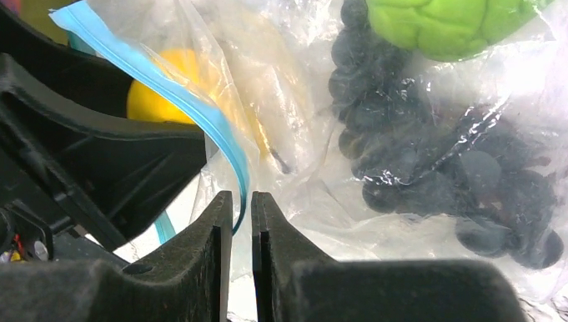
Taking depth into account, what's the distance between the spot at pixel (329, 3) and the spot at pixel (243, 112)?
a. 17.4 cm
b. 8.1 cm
b
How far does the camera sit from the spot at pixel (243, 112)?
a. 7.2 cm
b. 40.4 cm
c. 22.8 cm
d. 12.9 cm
c
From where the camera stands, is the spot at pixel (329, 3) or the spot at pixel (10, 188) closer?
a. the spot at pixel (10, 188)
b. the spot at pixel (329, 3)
a
